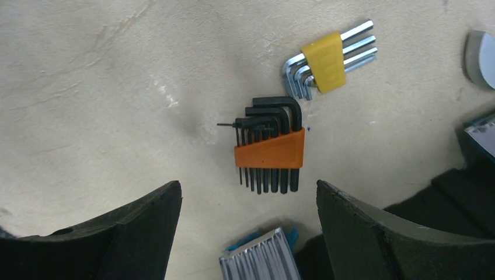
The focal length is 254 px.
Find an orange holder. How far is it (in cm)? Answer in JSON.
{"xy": [270, 150], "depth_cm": 17.6}
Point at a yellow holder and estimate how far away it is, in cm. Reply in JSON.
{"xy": [326, 61], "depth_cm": 15.2}
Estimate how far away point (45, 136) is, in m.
0.171
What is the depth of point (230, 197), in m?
0.207
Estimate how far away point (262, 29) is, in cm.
14.8
